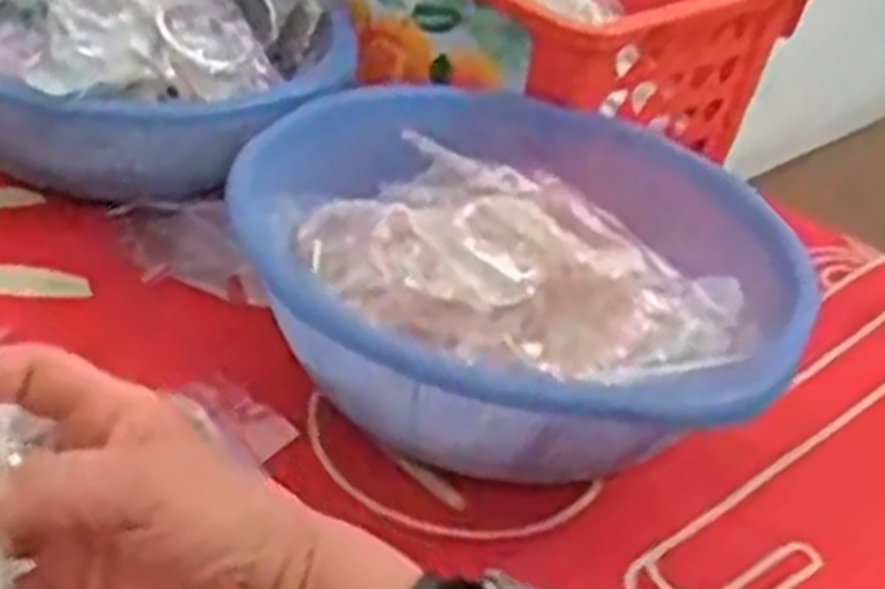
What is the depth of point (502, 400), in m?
0.537
